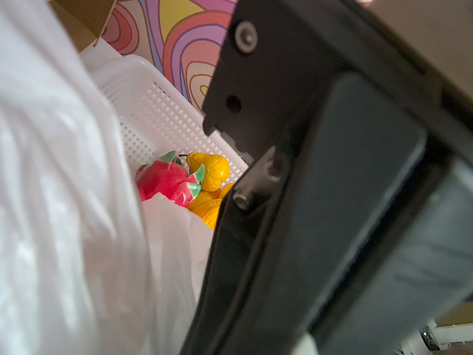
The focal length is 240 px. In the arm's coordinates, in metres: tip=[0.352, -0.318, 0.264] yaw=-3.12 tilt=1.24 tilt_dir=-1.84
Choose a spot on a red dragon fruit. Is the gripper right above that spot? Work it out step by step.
Red dragon fruit: at (163, 176)
Spot straight below the gripper: (207, 332)
Error right in the image ≈ 0.047 m, after correcting for the viewing angle (in raw pixels, the point is left of the landing spot)
Error up in the image ≈ 0.207 m
Image right, in the arm's axes = (cos(yaw), sin(yaw)) = (cos(-3.12), sin(-3.12)) = (-1.000, -0.022)
Image up, in the arm's axes = (-sin(yaw), cos(yaw)) = (0.022, -1.000)
Move = error right · image right + error up · image up = 0.047 · (-1.000, -0.022) + 0.207 · (0.022, -1.000) = (-0.042, -0.208) m
Goal = tip + move = (0.352, -0.318) + (-0.042, -0.208) = (0.310, -0.526) m
Distance to move = √((-0.042)² + (-0.208)²) = 0.212 m
Lined up (within 0.02 m)? 0.212 ≥ 0.02, so no
